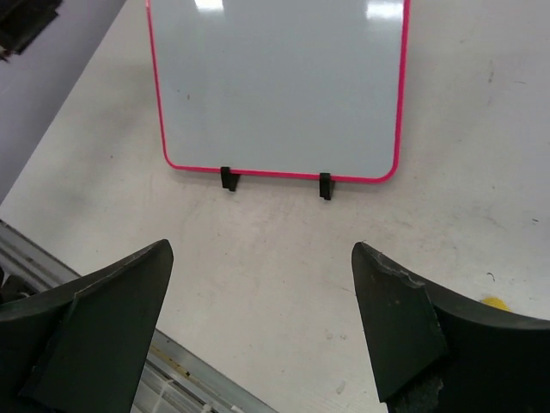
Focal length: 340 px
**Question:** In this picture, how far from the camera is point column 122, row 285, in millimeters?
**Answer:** That's 103 mm.

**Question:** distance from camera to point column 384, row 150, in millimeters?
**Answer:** It's 379 mm away.

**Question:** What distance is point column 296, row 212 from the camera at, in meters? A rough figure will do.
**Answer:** 0.45 m.

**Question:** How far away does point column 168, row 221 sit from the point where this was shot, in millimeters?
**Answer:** Estimated at 531 mm.

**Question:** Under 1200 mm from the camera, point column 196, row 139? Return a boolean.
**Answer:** True

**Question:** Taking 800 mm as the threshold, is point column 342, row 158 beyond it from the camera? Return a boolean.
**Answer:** False

